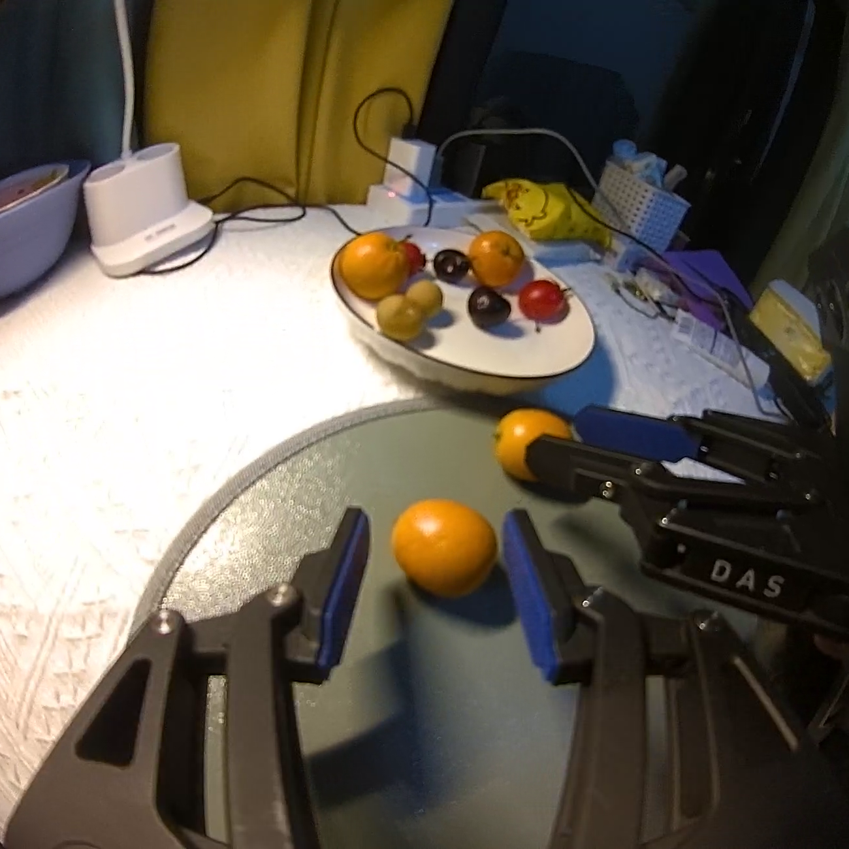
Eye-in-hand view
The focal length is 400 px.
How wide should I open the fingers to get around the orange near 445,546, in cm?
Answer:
Around 3.7 cm across.
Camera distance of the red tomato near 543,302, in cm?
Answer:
It's roughly 26.8 cm from the lens.
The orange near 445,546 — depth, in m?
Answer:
The depth is 0.125 m.
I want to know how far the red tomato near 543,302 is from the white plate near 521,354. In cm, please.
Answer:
Straight line: 5.1 cm.
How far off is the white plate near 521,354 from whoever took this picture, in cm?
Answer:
Estimated at 25.0 cm.
